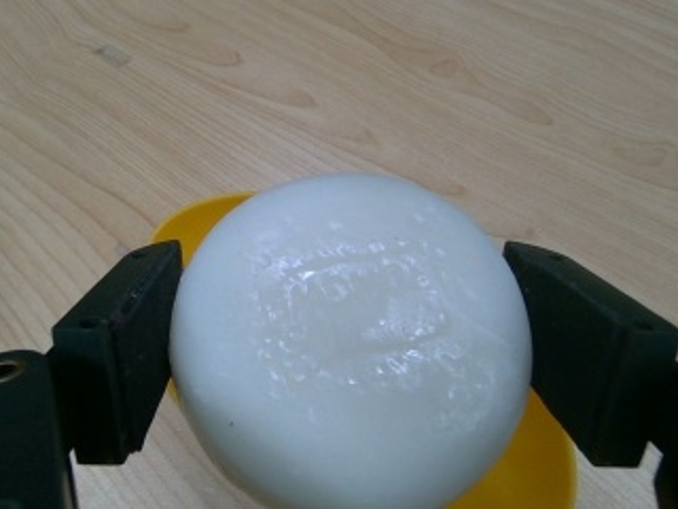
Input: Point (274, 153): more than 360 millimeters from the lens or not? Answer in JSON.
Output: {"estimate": false}
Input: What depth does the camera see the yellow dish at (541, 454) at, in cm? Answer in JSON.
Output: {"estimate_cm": 11.2}
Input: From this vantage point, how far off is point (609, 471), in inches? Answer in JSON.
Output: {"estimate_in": 6.2}
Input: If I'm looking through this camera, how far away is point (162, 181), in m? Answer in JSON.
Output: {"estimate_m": 0.207}
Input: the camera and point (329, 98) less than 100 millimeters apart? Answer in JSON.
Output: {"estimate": false}
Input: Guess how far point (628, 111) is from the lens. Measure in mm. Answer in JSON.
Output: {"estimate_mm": 224}
